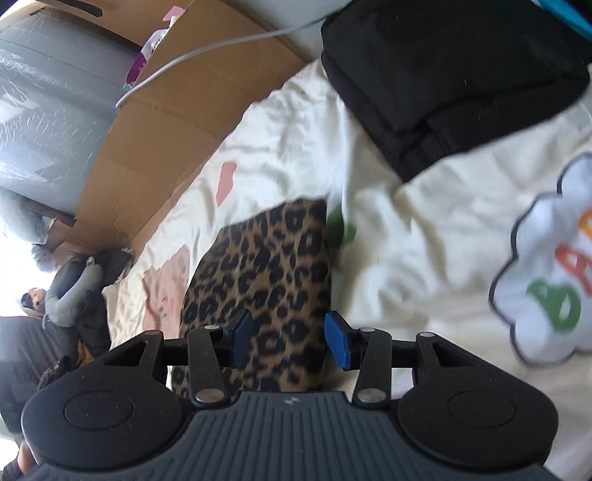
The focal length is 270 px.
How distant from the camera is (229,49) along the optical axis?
0.33m

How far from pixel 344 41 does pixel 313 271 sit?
0.897 ft

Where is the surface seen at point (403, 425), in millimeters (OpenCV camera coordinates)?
(22, 35, 45)

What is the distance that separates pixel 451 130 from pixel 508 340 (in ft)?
0.51

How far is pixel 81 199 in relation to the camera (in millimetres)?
599

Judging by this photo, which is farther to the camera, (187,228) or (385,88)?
(187,228)

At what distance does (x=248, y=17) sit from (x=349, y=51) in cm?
17.7

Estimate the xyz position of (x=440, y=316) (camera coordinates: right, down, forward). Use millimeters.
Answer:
(103, 45, 169)

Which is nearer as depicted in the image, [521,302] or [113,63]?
[521,302]

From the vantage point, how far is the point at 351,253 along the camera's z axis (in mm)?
225

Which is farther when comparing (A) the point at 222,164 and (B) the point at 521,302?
(A) the point at 222,164

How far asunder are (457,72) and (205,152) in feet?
1.63

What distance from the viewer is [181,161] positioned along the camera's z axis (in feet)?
1.80

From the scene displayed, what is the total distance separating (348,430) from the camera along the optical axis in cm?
4.6

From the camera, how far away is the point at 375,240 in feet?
0.71

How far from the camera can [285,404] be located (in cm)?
5.4

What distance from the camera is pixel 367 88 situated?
0.23m
